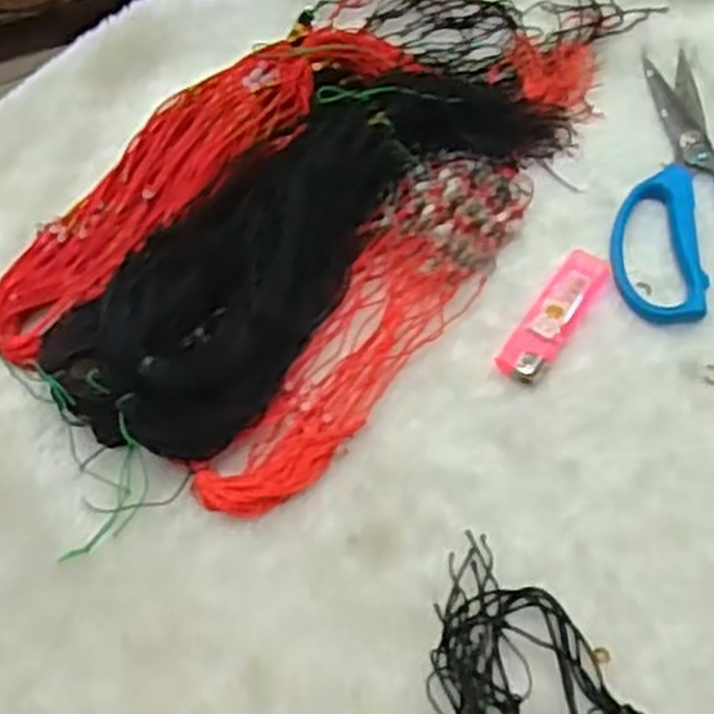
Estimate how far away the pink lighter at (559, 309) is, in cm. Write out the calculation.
Edge pixels: (598, 257), (511, 379)
Physical span ~ 7.5 cm
Span in pixels = sqrt((598 - 511)**2 + (379 - 257)**2) = 150 px
Focal length ~ 960 px
Depth = focal length * physical span / span in pixels = 960 * 7.5 / 150 = 48.0 cm
